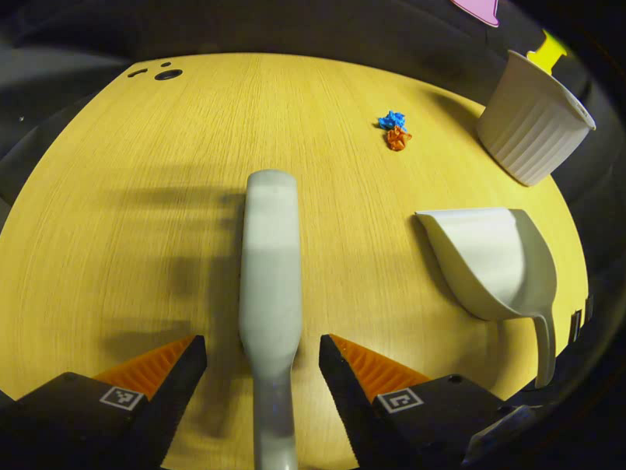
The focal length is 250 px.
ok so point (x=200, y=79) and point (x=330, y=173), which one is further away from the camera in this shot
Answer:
point (x=200, y=79)
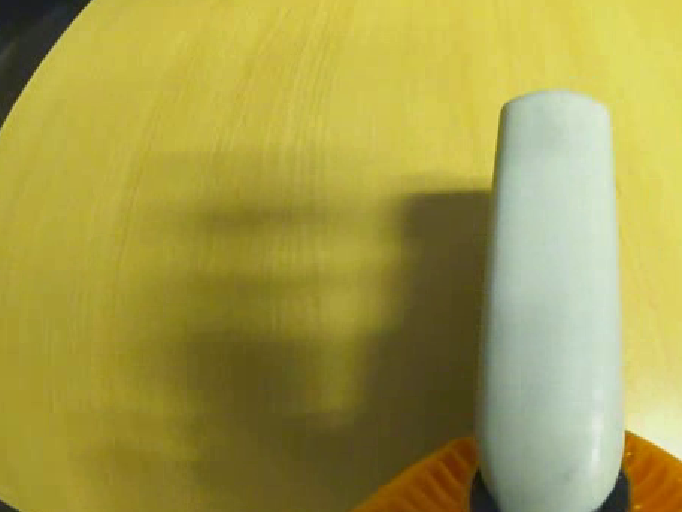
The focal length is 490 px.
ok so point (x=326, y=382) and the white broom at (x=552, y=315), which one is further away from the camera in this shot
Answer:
point (x=326, y=382)
